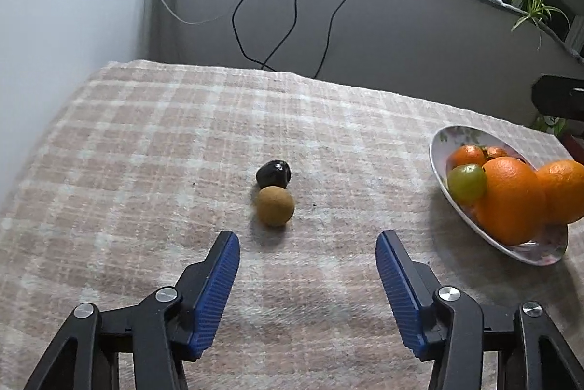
Q: I need the width of the small tan fruit @ (274, 206).
A: Best guess: 2.5 cm.
Q: The green round fruit @ (465, 180) from the small dark fruit @ (274, 173), distance?
A: Estimated: 14.2 cm.
Q: Checking: how far is the small dark fruit @ (274, 173) from my camera right now?
A: It's roughly 21.0 cm from the lens.
